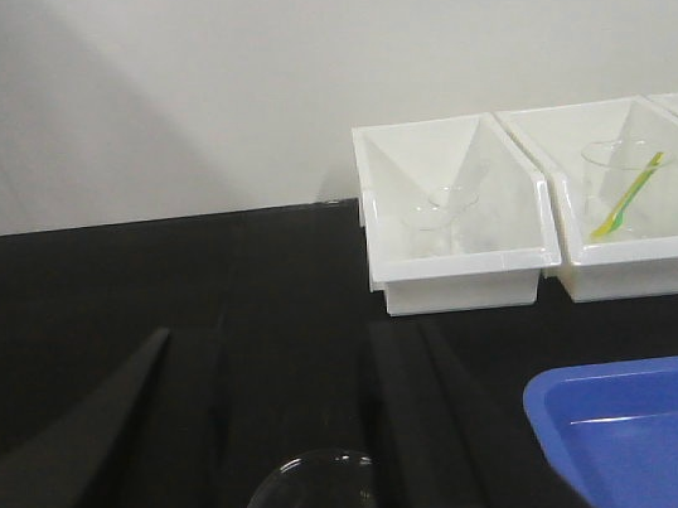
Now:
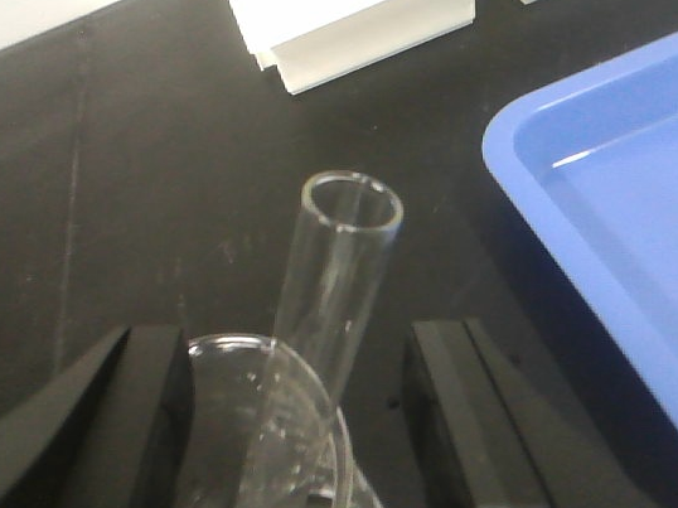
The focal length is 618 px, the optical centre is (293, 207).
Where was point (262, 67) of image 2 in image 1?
[372, 289]
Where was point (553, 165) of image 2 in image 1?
[571, 422]
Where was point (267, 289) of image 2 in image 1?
[350, 451]
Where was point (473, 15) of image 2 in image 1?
[534, 299]
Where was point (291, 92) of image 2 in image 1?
[391, 314]
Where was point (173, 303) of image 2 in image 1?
[279, 441]
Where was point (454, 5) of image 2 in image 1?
[521, 289]
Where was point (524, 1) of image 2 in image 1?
[574, 301]
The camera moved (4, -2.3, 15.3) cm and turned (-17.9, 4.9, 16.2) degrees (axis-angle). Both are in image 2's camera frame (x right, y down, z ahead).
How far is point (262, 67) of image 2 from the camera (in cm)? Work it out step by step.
In image 1: (372, 289)
Lens distortion: small
Corrected for the turn = (372, 289) rotated by (17.9, -4.9, -16.2) degrees = (312, 79)
Shift in x = 312 - 262 = 50 px
Pixels from centre = 312 - 293 = 19 px
Depth = (focal length * move right - pixels from centre * move ahead) / shift = (618 * 4 - 19 * 15.3) / 50 = (2472 - 290.7) / 50 = 2181.3 / 50 = 43.6 cm
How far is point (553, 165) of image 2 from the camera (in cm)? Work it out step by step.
In image 1: (571, 422)
Lens distortion: small
Corrected for the turn = (571, 422) rotated by (17.9, -4.9, -16.2) degrees = (520, 148)
Shift in x = 520 - 553 = -33 px
Pixels from centre = 520 - 293 = 227 px
Depth = (focal length * move right - pixels from centre * move ahead) / shift = (618 * 4 - 227 * 15.3) / (-33) = (2472 - 3473.1) / (-33) = -1001.1 / (-33) = 30.3 cm
